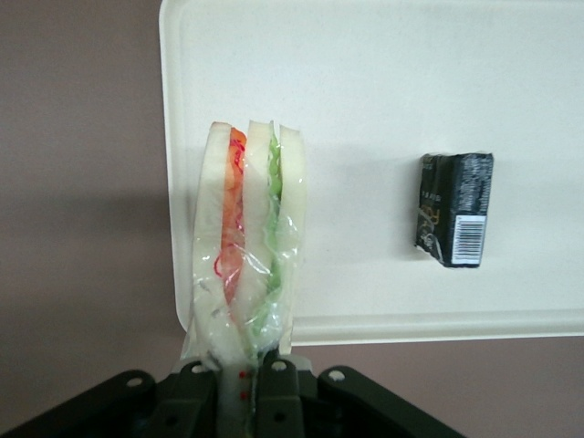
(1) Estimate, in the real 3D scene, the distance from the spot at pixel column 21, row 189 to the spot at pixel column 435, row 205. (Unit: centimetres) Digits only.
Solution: 29.4
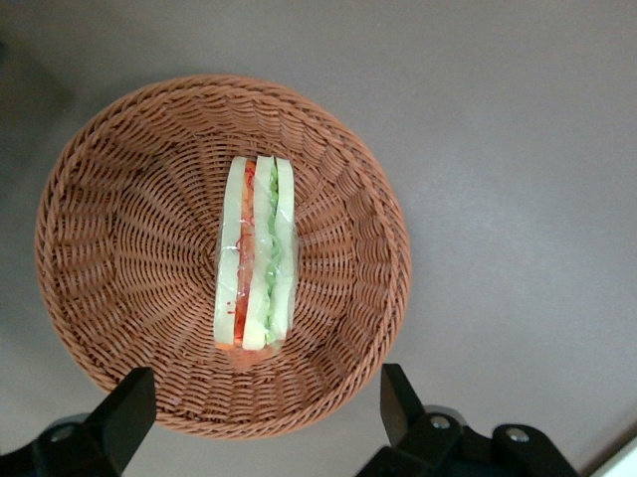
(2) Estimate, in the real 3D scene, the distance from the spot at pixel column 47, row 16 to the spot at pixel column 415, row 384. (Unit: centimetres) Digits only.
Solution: 45.5
